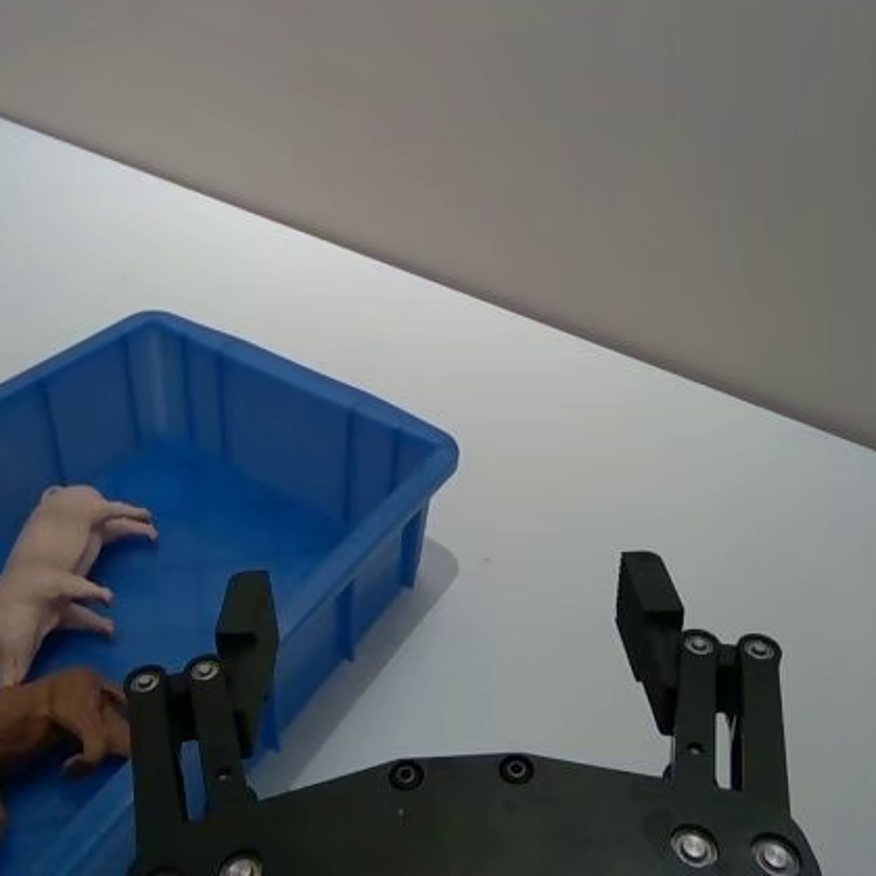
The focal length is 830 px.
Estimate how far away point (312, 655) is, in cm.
29.9
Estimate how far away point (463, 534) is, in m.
0.399
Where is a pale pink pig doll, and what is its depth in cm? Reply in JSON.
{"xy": [61, 540], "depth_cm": 33.0}
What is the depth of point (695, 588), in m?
0.384
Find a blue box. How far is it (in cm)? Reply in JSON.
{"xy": [270, 467], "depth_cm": 40.1}
